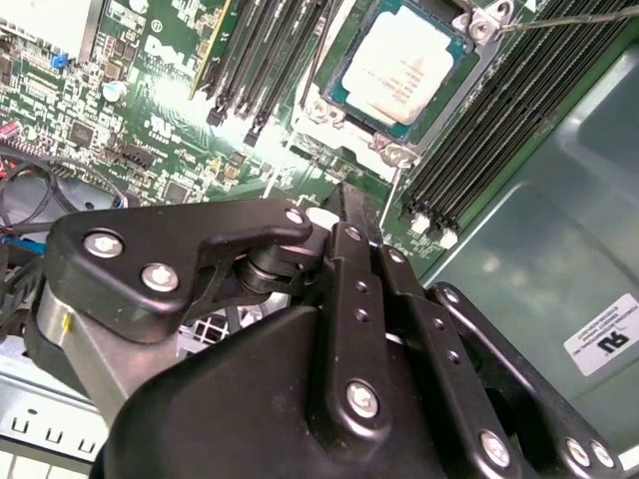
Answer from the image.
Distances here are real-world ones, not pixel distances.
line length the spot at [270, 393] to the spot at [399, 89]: 16.9 centimeters
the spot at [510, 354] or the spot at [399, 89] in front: The spot at [510, 354]
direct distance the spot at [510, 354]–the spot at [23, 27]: 24.5 centimeters
